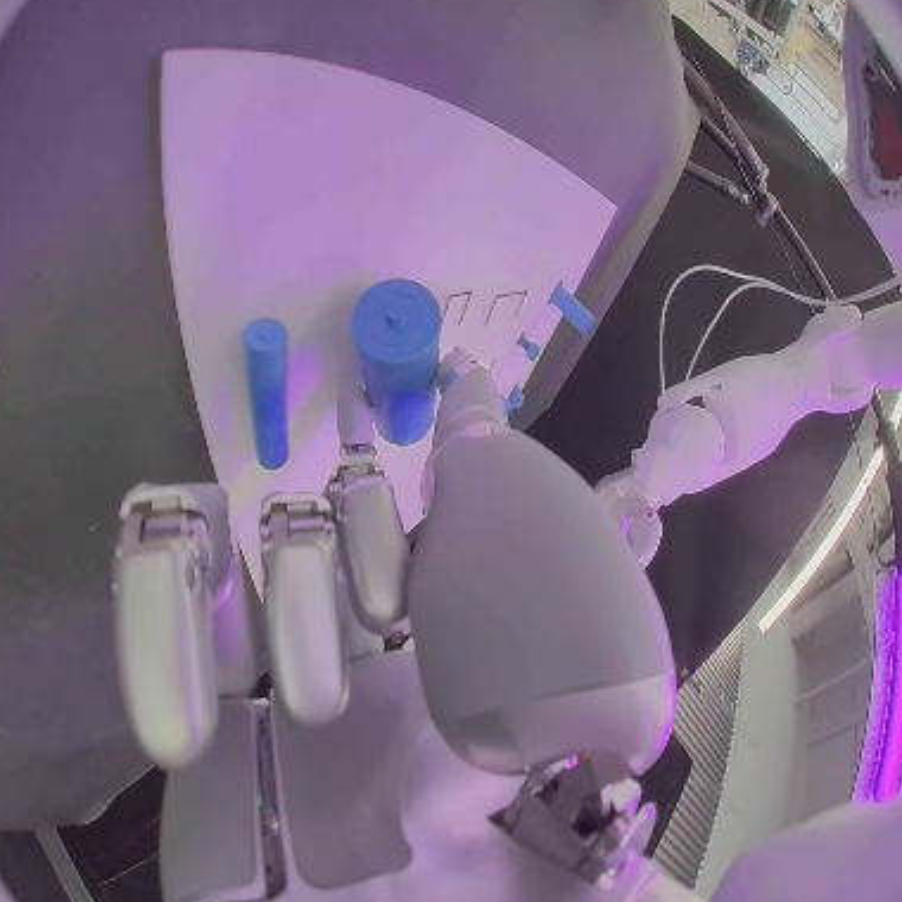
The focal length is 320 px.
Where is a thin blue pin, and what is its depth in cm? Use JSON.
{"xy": [267, 388], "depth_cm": 9.4}
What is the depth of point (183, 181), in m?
0.05
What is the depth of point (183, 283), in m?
0.07
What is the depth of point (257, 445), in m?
0.11
